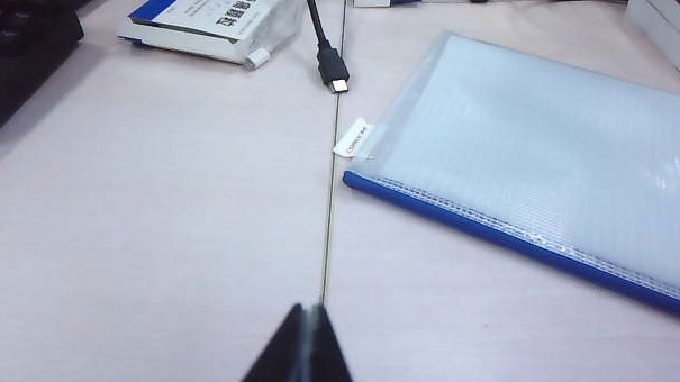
Input: fingertips to the keyboard near [23, 49] under 9 inches? Answer yes or no.
Output: no
Input: How far are the pincers' tips from the zipper strip near [517, 235]?
Output: 8 inches
Input: What's the left-right separation from the fingertips to the bag near [551, 163]?
Output: right: 5 inches
Input: What's the approach distance from the fingertips to the bag near [551, 163]?
Output: 9 inches
Input: Project the fingertip-to-blue-white booklet near [215, 5] vector onto the approach axis: how long is it?
Output: 14 inches
Input: Left or right: where is the blue-white booklet near [215, 5] relative to the jaws?
Output: left
